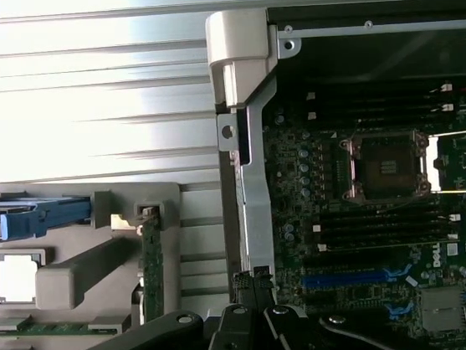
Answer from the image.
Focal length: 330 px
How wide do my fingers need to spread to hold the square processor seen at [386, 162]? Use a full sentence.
The real-world width of the square processor seen at [386, 162] is close to 0.081m.
